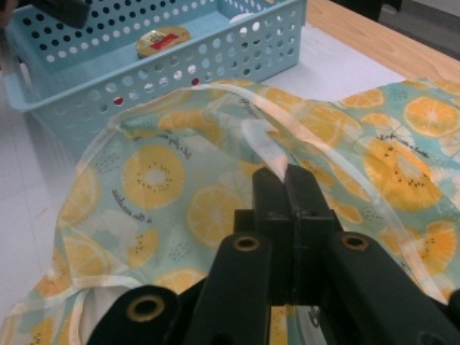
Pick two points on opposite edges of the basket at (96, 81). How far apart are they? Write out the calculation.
Actual span ≈ 28.4 cm
Edges: (6, 88), (298, 45)
Span in pixels = √((298 − 6)² + (88 − 45)²) = 295 px
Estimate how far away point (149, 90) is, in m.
0.30
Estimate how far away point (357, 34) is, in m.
0.45
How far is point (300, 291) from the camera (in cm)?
8.0
